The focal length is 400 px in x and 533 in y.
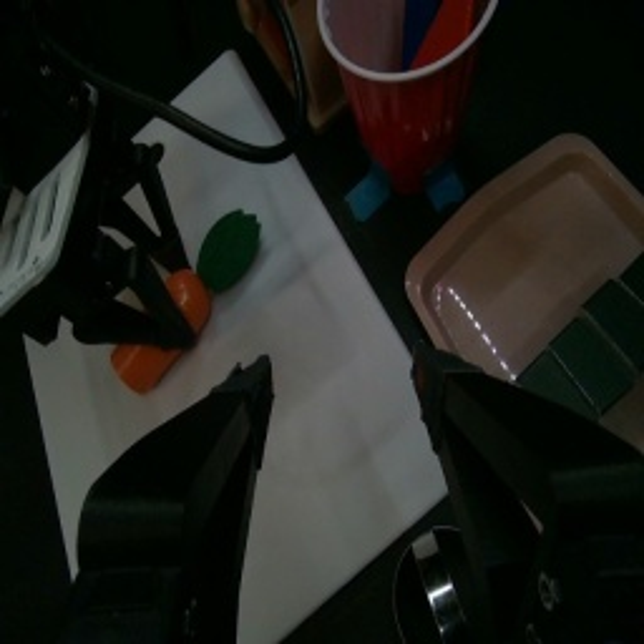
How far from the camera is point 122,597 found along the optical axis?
0.068 meters

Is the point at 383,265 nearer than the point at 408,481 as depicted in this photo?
No

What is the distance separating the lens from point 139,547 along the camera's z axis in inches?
2.75

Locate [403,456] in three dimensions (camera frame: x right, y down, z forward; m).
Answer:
(0.055, 0.067, 0.263)

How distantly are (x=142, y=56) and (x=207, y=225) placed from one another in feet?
0.727

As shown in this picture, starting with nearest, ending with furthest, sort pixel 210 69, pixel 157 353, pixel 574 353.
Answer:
1. pixel 574 353
2. pixel 157 353
3. pixel 210 69

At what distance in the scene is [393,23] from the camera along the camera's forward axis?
0.281m

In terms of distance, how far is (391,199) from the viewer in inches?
12.59

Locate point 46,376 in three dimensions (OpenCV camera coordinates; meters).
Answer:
(-0.256, 0.037, 0.364)

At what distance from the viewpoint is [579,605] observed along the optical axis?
0.065 meters

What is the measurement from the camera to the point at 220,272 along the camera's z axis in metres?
0.329

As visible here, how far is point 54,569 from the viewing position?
308 mm

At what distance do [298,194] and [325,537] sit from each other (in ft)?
0.686

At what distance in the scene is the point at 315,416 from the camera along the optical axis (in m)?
0.287

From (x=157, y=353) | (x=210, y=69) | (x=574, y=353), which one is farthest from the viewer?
(x=210, y=69)

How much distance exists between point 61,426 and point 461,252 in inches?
13.87

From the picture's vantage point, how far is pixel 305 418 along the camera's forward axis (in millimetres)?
289

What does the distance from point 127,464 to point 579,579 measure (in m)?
0.086

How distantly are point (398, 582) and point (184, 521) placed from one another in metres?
0.179

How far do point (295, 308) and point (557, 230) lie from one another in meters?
0.195

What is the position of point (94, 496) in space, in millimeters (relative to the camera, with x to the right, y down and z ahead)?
(-42, 24, 73)

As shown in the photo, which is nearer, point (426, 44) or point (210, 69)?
point (426, 44)

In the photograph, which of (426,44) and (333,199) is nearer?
(426,44)
